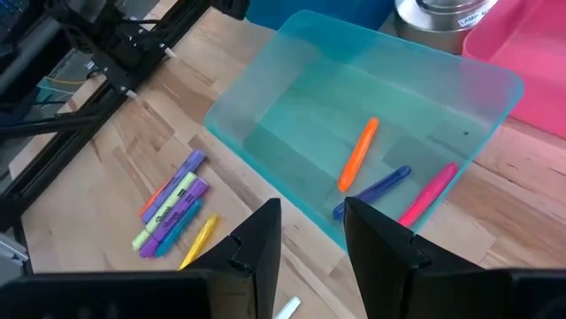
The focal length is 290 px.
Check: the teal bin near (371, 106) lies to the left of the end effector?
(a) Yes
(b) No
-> b
